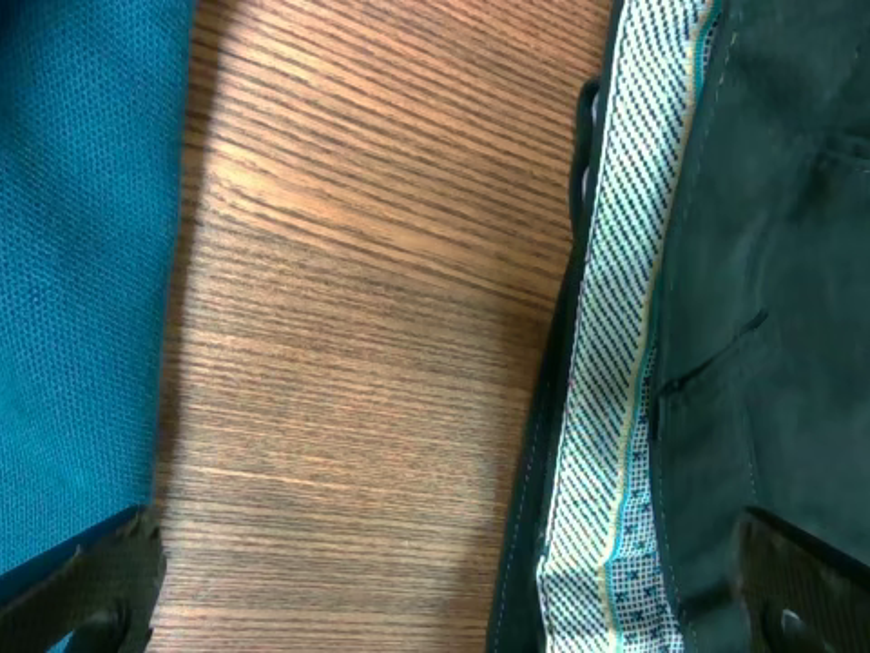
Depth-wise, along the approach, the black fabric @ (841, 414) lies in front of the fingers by 3 in.
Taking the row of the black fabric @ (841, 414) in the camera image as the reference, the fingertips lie below it.
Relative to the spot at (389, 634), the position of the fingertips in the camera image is higher.
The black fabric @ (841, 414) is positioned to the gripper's right.
